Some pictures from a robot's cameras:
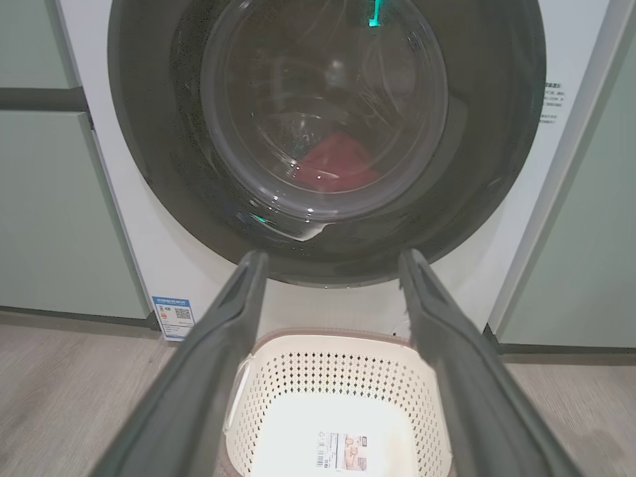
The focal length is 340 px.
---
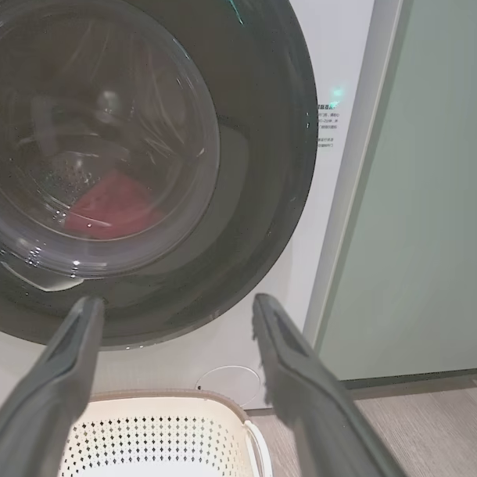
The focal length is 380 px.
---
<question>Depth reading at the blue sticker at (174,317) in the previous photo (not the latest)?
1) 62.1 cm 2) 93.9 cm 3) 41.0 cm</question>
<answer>1</answer>
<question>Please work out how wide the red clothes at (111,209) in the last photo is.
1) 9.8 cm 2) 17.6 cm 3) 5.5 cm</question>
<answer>1</answer>
